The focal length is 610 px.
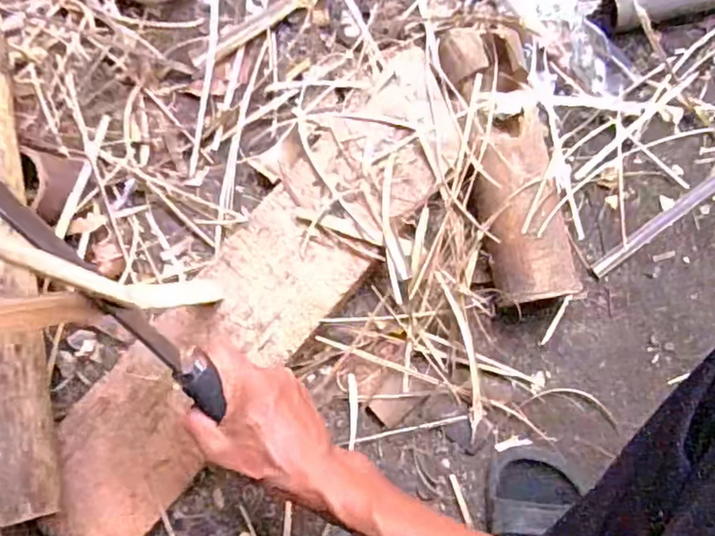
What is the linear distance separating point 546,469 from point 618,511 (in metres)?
0.18

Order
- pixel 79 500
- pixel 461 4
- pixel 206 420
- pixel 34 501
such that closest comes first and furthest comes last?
pixel 206 420, pixel 34 501, pixel 79 500, pixel 461 4

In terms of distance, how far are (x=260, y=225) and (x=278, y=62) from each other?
0.626ft

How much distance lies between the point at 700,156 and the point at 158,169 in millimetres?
584

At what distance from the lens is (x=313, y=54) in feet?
2.23

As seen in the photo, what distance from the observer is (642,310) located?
61.9 cm

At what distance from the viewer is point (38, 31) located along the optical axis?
27.46 inches

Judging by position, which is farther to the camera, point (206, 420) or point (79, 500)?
point (79, 500)

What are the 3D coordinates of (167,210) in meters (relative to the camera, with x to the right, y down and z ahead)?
(-0.186, -0.058, 0.673)

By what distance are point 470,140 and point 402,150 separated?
0.07m

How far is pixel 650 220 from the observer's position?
0.63 m

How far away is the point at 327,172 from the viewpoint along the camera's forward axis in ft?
1.99

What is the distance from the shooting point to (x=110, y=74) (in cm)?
69.2

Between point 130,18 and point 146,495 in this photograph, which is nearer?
point 146,495

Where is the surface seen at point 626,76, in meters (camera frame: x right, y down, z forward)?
(0.301, -0.212, 0.640)

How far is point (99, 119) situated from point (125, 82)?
4.8cm

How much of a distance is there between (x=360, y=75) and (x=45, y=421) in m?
0.43

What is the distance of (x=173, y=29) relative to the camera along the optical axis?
2.308ft

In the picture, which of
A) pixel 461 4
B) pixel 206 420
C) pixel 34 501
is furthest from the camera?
pixel 461 4

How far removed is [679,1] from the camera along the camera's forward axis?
64.3 centimetres

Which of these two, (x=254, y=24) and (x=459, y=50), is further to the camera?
(x=254, y=24)

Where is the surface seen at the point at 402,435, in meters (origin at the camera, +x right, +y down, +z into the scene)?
(0.052, 0.176, 0.636)

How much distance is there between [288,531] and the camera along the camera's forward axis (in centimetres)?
62.4
